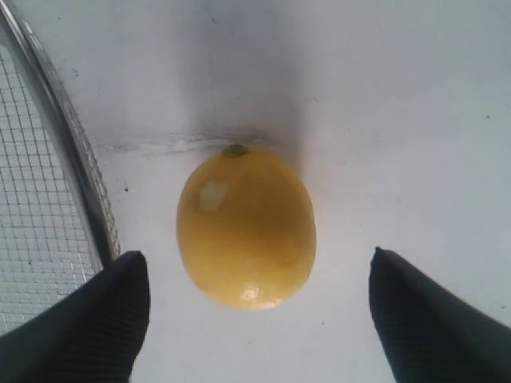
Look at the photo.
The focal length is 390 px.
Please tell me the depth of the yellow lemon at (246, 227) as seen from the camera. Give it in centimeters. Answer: 13.1 centimeters, roughly.
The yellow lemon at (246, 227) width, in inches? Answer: Maybe 2.0 inches.
